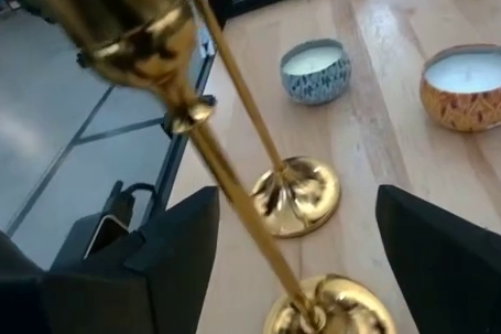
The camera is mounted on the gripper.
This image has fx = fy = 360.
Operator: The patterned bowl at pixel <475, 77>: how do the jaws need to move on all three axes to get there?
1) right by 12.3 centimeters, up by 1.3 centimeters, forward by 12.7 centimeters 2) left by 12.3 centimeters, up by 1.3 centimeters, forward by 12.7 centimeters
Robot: 1
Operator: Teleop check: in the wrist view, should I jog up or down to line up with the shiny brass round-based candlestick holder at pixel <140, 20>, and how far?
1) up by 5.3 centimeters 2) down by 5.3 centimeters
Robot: 1
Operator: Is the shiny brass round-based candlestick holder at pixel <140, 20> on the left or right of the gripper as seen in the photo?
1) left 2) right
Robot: 1
